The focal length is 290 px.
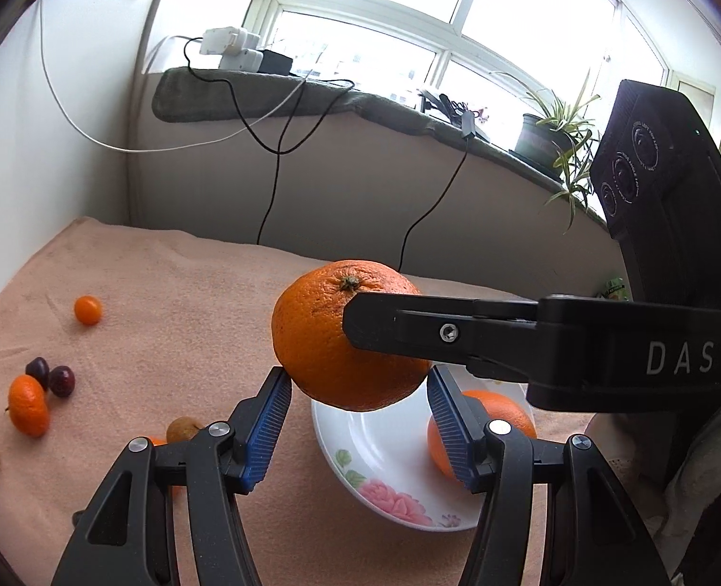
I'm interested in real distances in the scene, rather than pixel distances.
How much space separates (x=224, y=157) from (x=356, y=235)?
24.3 centimetres

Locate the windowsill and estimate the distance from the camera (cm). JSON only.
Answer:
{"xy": [318, 93], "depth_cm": 33.4}

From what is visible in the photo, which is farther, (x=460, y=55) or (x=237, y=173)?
(x=460, y=55)

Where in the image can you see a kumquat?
(88, 310)

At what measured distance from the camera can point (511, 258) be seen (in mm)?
546

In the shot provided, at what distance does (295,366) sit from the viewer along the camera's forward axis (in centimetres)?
10.9

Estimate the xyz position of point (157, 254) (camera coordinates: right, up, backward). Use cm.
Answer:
(-21.5, 4.1, -25.4)

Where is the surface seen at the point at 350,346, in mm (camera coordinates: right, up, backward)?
(-4, -19, -102)

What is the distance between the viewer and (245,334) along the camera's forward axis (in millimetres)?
223

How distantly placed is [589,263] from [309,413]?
77.9 cm

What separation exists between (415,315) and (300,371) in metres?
0.053

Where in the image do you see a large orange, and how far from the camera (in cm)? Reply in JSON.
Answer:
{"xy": [318, 341], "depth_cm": 10.5}

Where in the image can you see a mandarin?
[29, 412]

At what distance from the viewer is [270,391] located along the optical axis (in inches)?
3.81

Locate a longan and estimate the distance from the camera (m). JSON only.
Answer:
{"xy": [182, 429], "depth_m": 0.130}

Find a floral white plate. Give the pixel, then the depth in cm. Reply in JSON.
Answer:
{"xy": [384, 450], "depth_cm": 17.6}

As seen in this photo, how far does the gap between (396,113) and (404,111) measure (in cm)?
1.2

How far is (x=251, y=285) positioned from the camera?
26.6cm

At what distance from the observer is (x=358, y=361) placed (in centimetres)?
10.2

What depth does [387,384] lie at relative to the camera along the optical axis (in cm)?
10.5

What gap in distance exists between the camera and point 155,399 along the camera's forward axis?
153 mm

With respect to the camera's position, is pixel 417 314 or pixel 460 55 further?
pixel 460 55

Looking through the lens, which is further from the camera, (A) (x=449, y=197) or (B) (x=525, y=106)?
(B) (x=525, y=106)
